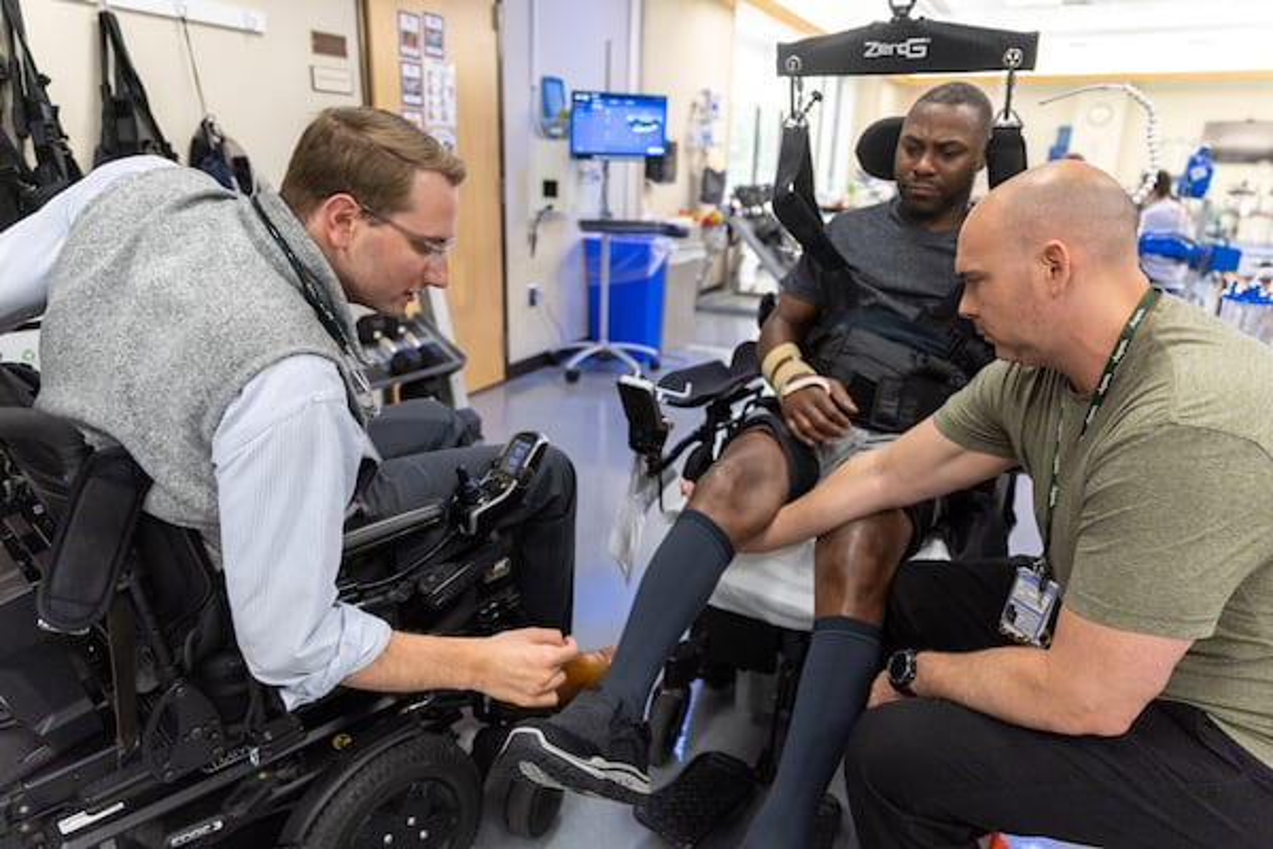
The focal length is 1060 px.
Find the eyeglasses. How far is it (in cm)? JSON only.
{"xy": [412, 238], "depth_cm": 158.8}
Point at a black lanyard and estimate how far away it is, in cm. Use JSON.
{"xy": [1093, 404], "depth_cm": 146.1}
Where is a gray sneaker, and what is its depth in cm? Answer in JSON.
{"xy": [582, 750], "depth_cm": 162.7}
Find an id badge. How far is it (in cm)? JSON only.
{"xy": [1030, 608], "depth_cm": 161.0}
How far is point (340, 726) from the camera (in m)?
1.736
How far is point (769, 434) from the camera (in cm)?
207.7
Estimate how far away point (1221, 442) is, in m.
1.282
